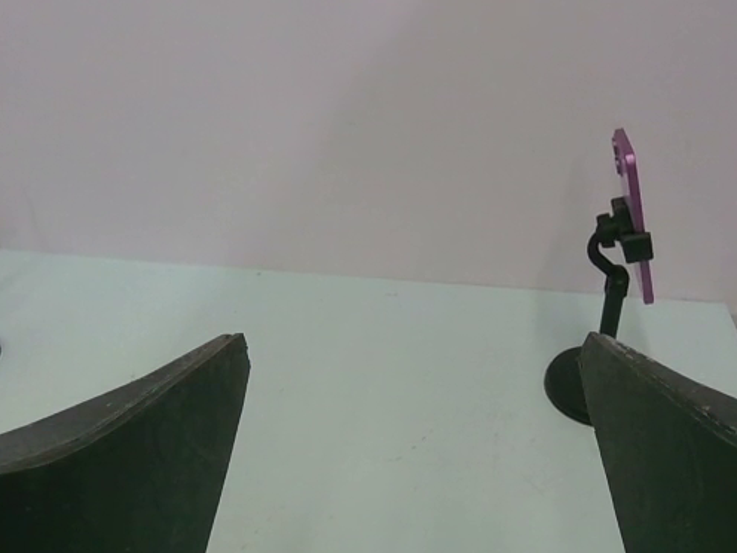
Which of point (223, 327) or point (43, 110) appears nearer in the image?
point (223, 327)

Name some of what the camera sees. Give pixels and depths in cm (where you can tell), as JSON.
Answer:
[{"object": "purple phone", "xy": [635, 185], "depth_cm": 44.0}, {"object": "black stand", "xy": [606, 323]}]

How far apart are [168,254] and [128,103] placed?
0.229 m

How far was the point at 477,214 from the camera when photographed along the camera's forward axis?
730mm

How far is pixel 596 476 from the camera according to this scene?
516 mm

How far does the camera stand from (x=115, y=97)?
773mm

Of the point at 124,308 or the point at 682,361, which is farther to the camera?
the point at 124,308

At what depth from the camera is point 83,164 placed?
846 mm

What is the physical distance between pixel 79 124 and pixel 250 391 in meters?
0.449

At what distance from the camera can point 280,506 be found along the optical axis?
52.6 cm

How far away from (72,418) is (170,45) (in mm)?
712

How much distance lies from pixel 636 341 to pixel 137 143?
0.689 meters

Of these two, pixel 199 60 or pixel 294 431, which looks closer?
pixel 294 431

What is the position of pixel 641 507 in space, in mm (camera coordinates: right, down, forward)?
(53, 45, 108)

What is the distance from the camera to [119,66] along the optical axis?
74.7cm

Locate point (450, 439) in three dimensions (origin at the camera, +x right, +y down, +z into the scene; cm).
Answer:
(8.2, 16.1, 57.0)

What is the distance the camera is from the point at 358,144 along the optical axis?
2.364 ft

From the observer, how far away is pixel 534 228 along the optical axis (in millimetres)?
718
